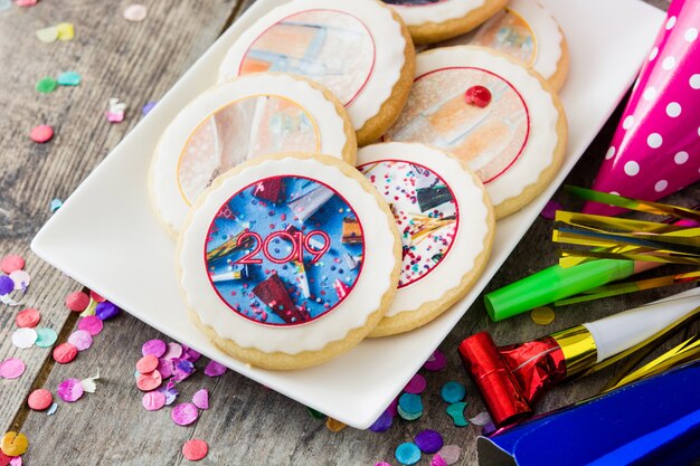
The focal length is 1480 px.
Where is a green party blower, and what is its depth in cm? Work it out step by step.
Position in the image: (558, 286)
Opposite edges: (486, 306), (659, 264)
Size in pixels = sqrt((659 - 486)**2 + (306 - 264)**2) = 178 px
Actual size ~ 6.1 cm
Distance = focal length * actual size / size in pixels = 1480 * 6.1 / 178 = 50.7 cm
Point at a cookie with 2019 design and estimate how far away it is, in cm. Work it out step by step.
Position in the image: (289, 260)
Opposite edges: (188, 307), (389, 211)
Size in pixels = sqrt((389 - 188)**2 + (307 - 211)**2) = 223 px
Actual size ~ 7.3 cm
Distance = focal length * actual size / size in pixels = 1480 * 7.3 / 223 = 48.4 cm
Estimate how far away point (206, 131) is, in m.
0.514
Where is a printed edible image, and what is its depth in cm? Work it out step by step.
Position in the image: (284, 250)
Opposite edges: (207, 270), (361, 229)
Size in pixels = sqrt((361 - 207)**2 + (270 - 229)**2) = 159 px
Actual size ~ 5.2 cm
Distance = focal length * actual size / size in pixels = 1480 * 5.2 / 159 = 48.4 cm
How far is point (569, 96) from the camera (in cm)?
54.4
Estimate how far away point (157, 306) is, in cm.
49.2
